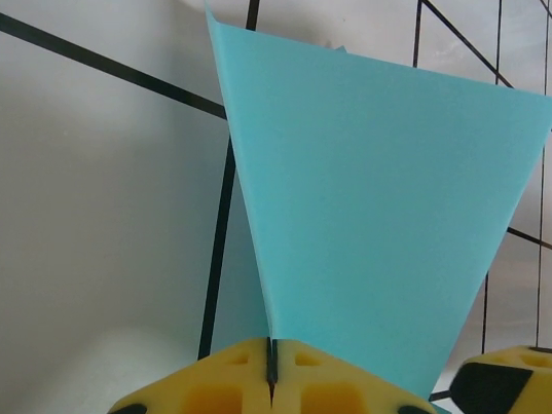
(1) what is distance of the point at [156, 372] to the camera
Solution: 0.108 m
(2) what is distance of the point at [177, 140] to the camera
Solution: 0.115 m
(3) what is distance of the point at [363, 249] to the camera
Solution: 0.117 m
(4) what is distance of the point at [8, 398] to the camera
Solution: 0.086 m
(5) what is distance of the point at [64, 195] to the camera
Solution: 0.095 m
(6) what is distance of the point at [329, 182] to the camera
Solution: 0.113 m
